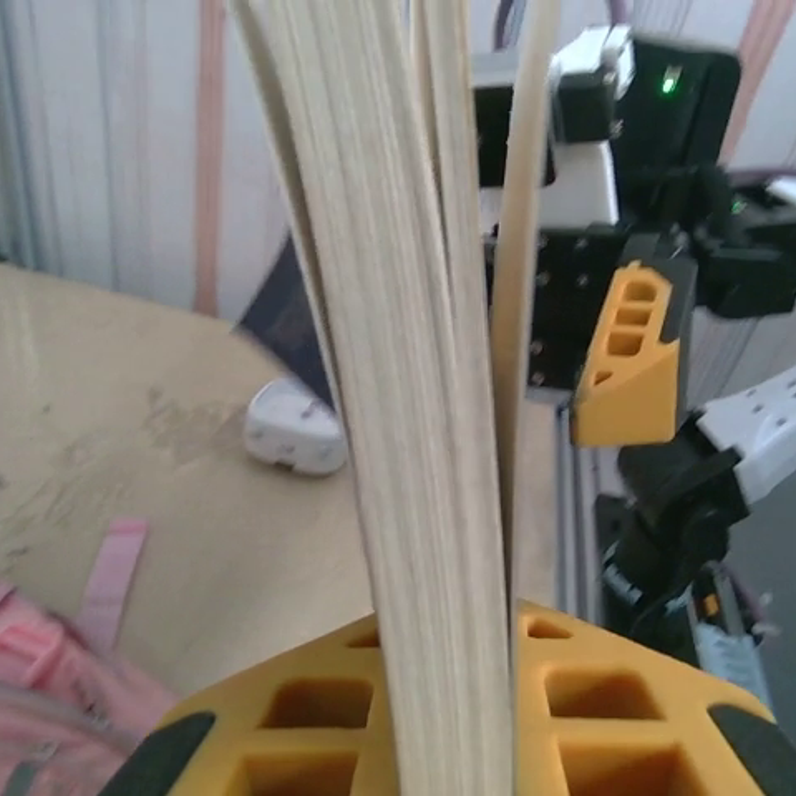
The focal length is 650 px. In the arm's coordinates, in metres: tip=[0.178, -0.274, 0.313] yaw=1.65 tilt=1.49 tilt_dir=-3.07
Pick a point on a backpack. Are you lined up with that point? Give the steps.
Backpack: pixel (35, 712)
Going straight down, the gripper lands: below the picture
Error right in the picture ≈ -0.164 m
Error up in the picture ≈ 0.125 m
Picture right, in the arm's axes = (cos(yaw), sin(yaw)) = (cos(1.65), sin(1.65)) = (-0.079, 0.997)
Picture up, in the arm's axes = (-sin(yaw), cos(yaw)) = (-0.997, -0.079)
Move = error right · picture right + error up · picture up = -0.164 · (-0.079, 0.997) + 0.125 · (-0.997, -0.079) = (-0.112, -0.173) m
Goal = tip + move = (0.178, -0.274) + (-0.112, -0.173) = (0.066, -0.447) m
Length of the move = √((-0.112)² + (-0.173)²) = 0.206 m
Lined up (within 0.02 m)? 0.206 ≥ 0.02, so no
